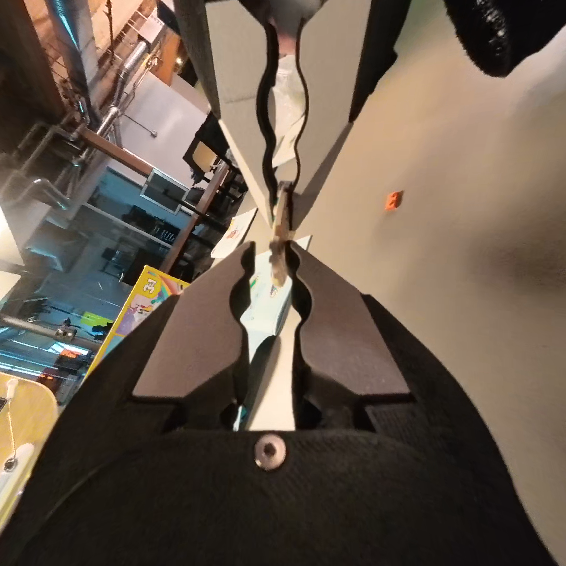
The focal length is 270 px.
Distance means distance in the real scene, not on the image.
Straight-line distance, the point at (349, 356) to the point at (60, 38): 478.0 centimeters.
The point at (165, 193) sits 203.4 centimeters from the camera.
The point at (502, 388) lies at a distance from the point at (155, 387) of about 14.2 centimeters.
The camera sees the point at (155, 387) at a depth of 6.5 centimeters.
